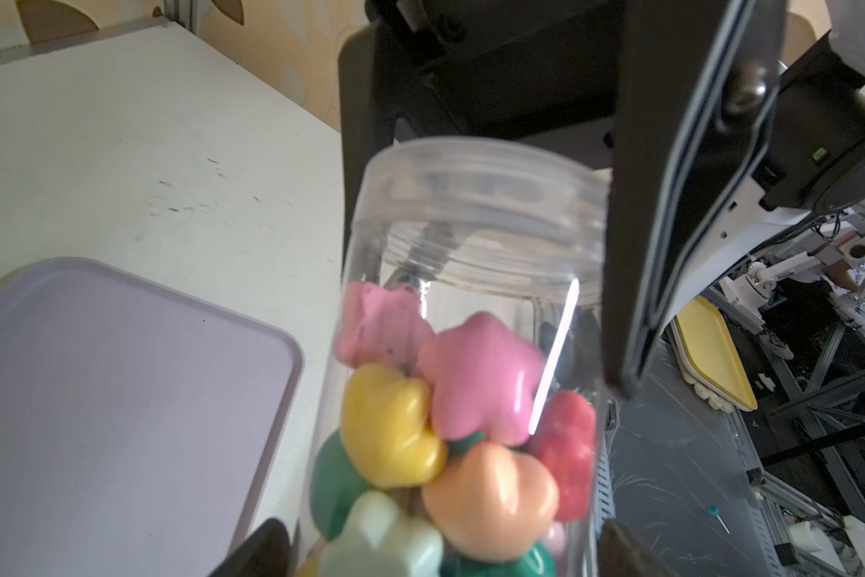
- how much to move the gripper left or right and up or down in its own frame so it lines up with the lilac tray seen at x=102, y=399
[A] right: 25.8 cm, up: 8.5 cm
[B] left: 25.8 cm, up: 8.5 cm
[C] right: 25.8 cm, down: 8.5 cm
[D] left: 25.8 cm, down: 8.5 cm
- [D]
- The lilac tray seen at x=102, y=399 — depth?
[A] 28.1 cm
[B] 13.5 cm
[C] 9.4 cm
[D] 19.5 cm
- [A]
